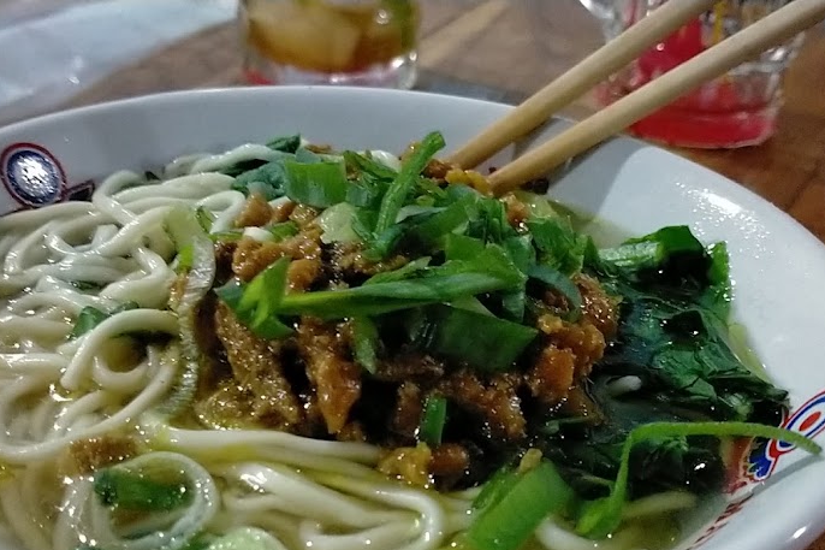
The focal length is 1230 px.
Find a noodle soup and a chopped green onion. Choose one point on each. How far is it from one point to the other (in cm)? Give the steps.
Noodle soup: at (337, 394), depth ≈ 19.8 cm
Chopped green onion: at (616, 500), depth ≈ 19.3 cm
Difference in the image plane ≈ 4.7 cm
Depth difference = 19.8 − 19.3 = 0.5 cm
Distance = √(difference in the image plane² + depth difference²) = √(4.7² + 0.5²) = 4.7 cm
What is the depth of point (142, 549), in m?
0.190
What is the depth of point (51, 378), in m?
0.227
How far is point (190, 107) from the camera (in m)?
0.279
